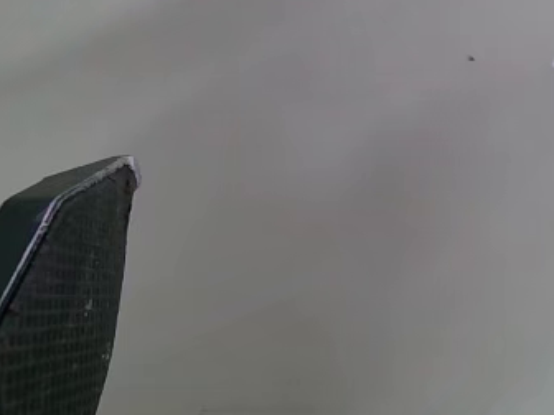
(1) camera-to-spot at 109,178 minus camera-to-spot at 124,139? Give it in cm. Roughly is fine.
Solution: My estimate is -9 cm.
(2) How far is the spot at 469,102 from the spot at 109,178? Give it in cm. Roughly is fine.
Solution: Somewhere around 14 cm.
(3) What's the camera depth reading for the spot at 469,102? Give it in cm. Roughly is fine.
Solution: Its depth is about 20 cm.
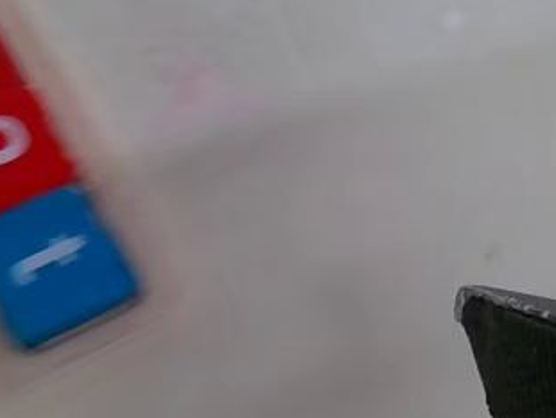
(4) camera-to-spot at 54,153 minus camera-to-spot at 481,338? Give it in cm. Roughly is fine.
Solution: My estimate is 6 cm.
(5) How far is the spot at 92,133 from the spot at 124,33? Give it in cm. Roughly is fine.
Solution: Somewhere around 3 cm.
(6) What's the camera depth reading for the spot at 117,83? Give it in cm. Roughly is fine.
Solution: Its depth is about 18 cm.
